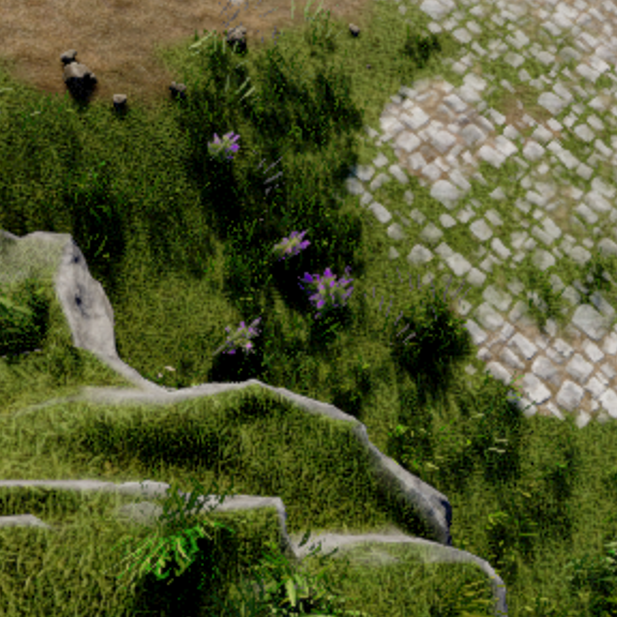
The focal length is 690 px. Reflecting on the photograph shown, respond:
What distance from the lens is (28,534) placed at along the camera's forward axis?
5.90 m

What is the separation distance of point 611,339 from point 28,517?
731cm

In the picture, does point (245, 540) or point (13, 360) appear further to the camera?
point (13, 360)

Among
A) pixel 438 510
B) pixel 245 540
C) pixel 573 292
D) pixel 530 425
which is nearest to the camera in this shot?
pixel 245 540

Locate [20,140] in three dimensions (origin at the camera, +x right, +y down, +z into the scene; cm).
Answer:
(-346, -212, 864)

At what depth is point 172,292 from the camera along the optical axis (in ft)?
30.0

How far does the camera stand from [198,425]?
6.90 meters

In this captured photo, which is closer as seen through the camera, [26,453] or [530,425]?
[26,453]

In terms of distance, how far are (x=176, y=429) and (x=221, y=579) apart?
137 centimetres

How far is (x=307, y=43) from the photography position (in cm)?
1105

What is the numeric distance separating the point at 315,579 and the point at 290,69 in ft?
24.8

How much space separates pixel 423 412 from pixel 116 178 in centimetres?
484

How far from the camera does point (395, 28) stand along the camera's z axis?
11.3 meters

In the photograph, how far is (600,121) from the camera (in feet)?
35.3

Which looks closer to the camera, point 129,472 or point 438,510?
point 129,472

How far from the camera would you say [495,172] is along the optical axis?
10.3 metres

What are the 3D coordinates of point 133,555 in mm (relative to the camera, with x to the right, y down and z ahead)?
(-1262, 1791, 5827)

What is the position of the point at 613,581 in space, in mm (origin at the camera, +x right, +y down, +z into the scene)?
(3580, 3087, 8213)

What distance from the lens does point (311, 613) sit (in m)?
6.38

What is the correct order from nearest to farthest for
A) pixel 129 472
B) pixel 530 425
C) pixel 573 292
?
pixel 129 472
pixel 530 425
pixel 573 292

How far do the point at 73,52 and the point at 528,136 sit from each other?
6881mm

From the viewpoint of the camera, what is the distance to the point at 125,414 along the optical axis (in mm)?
6807

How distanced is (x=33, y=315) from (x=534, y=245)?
6.64 m
